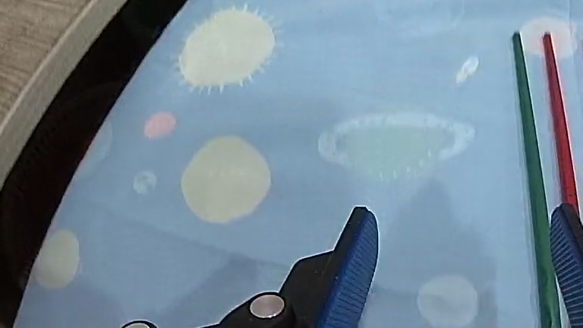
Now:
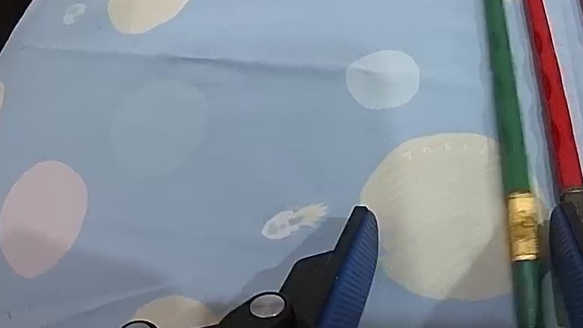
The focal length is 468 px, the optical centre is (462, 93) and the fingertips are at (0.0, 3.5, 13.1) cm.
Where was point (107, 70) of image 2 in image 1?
[188, 257]
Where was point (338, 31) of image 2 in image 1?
[408, 254]
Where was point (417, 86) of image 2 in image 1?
[476, 310]
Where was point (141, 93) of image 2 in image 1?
[230, 290]
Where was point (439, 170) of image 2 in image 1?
out of view
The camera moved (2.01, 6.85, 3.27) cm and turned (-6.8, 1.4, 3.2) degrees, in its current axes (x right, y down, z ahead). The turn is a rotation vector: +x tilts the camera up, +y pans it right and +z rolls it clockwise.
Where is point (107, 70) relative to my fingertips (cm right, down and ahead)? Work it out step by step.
Same point in image 1: (188, 257)
Lens distortion: too large to triangulate
Depth ≈ 14.7 cm
Right of the camera ≈ -14.2 cm
Down from the camera ≈ -0.9 cm
From the fingertips = (right, down, depth) − fingertips = (-14.2, -0.9, 14.7) − (0.0, 3.5, 13.1) = (-14.2, -4.4, 1.6) cm
Between the fingers? no
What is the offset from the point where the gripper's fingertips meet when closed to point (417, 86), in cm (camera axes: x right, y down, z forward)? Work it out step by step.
Same point in image 1: (476, 310)
Lens distortion: too large to triangulate
Depth ≈ 15.2 cm
Right of the camera = (x − centre x) × depth ÷ focal length = (417 − 462) × 15.2 ÷ 468 = -1.5 cm
Down from the camera = (y − centre y) × depth ÷ focal length = (86 − 93) × 15.2 ÷ 468 = -0.2 cm
From the fingertips = (right, down, depth) − fingertips = (-1.5, -0.2, 15.2) − (0.0, 3.5, 13.1) = (-1.5, -3.7, 2.1) cm
Between the fingers? no
